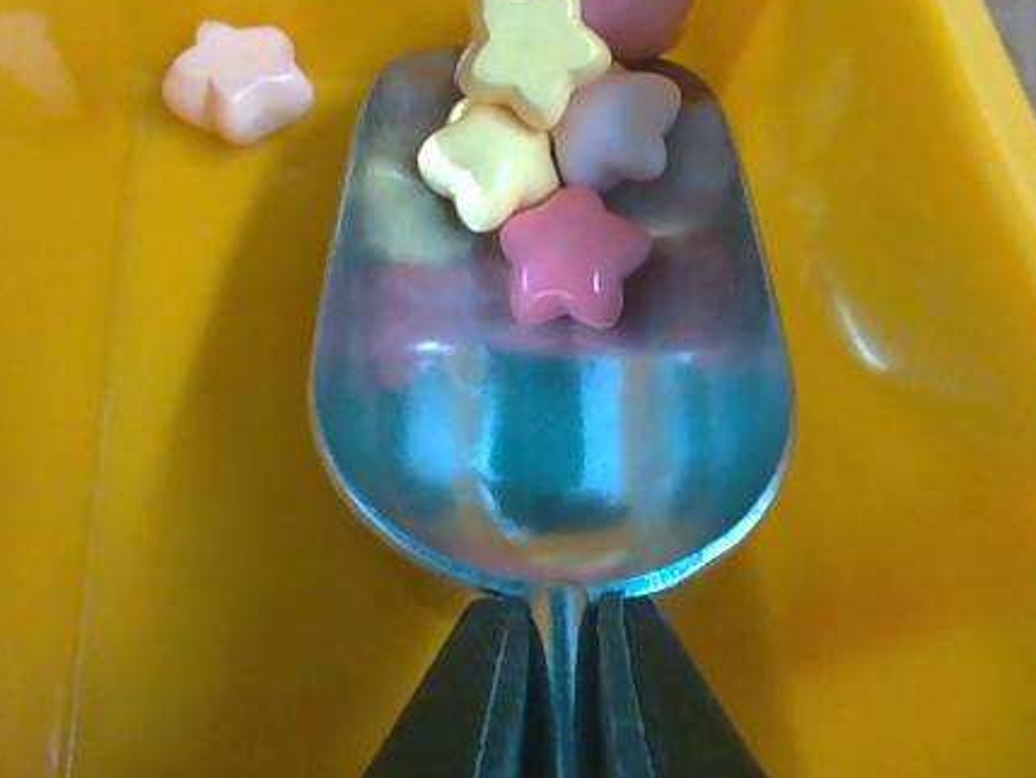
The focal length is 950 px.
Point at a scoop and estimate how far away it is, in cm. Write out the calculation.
Pixel: (559, 462)
Opposite edges: (323, 461), (777, 487)
Size in the image = sqrt((777 - 323)^2 + (487 - 461)^2) = 455 px
Physical size: about 5.0 cm
Distance from the camera = focal length * physical size / size in the image = 950 * 5.0 / 455 = 10.4 cm
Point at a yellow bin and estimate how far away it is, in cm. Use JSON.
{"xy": [109, 643], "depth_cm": 13.0}
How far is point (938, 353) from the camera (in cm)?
10.2
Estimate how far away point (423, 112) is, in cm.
14.2
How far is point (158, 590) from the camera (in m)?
0.13
